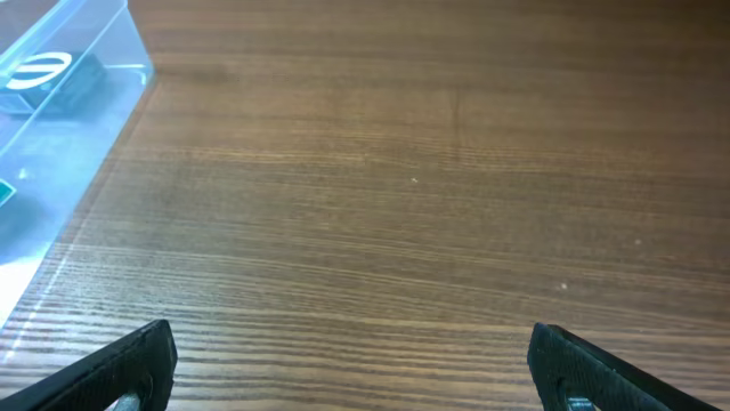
The horizontal offset in the image from the tool tip to the box at (74, 58) is 19.8 cm left.
Pointing the TCP at the box at (74, 58) means moving it in the image up.
Depth-wise, along the approach, the box at (74, 58) lies in front of the fingers by 19.6 cm.
